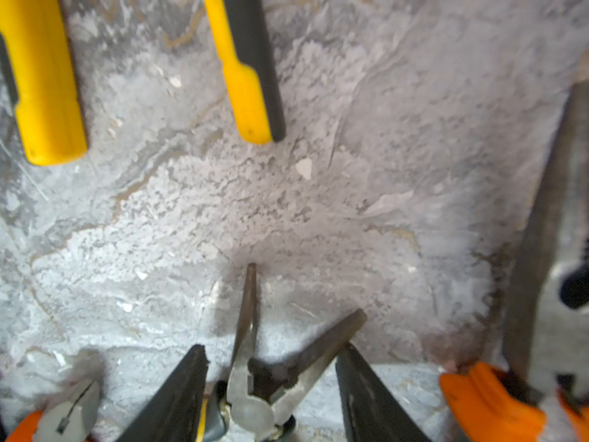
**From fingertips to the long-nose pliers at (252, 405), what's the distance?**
approx. 0.8 in

